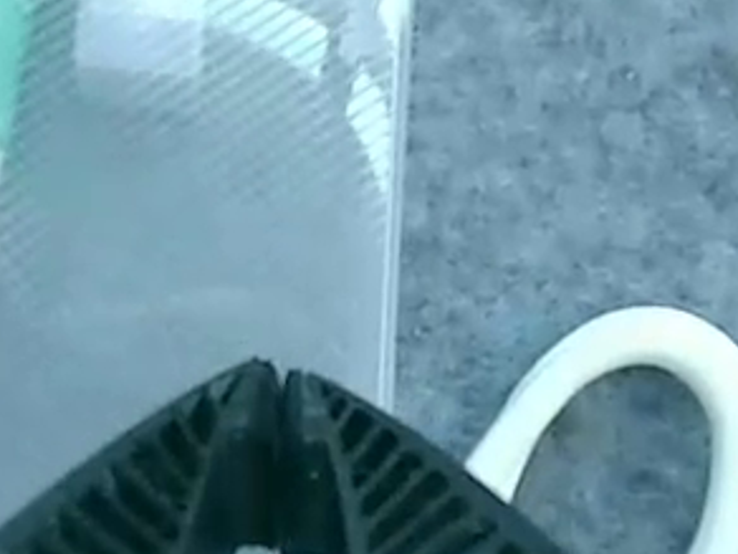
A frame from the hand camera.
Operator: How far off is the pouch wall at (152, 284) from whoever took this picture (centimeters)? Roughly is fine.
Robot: 15
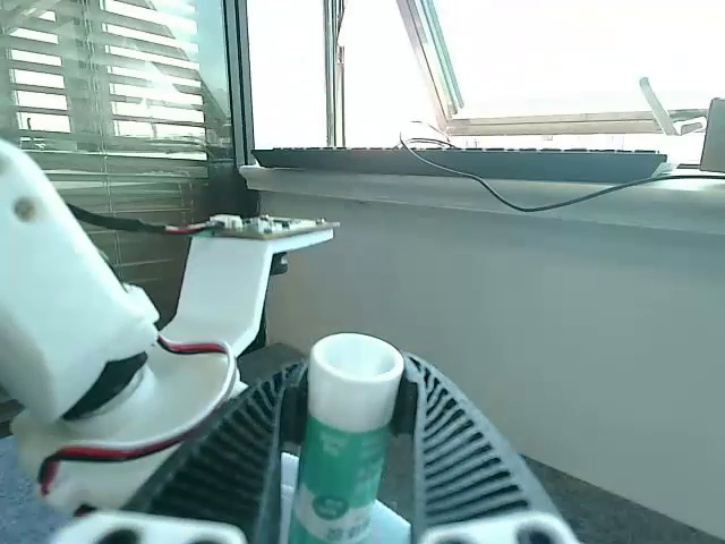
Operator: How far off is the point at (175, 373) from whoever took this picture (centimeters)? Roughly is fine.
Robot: 15
